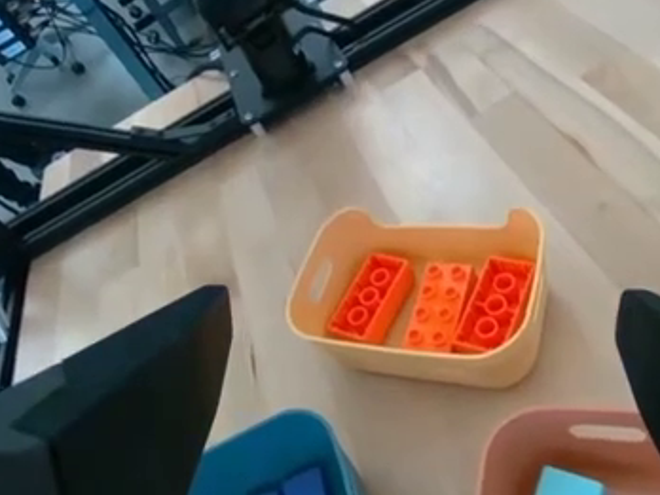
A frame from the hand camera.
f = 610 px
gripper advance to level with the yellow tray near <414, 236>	0.288 m
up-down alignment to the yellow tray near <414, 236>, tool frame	down: 0.108 m
